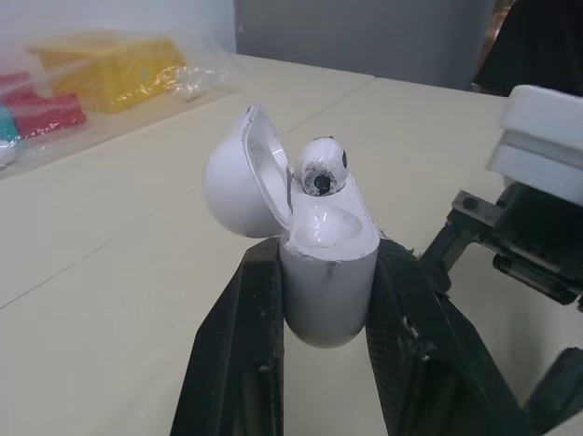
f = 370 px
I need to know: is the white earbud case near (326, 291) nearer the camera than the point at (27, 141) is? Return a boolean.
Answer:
true
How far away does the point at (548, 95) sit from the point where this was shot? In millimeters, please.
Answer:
Close to 101 millimeters.
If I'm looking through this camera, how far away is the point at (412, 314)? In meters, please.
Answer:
I'd say 0.06 meters.
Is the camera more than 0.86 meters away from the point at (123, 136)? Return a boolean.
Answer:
false
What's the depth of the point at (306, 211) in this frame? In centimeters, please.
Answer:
Roughly 8 centimeters.
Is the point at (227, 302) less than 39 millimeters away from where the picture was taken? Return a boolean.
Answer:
false
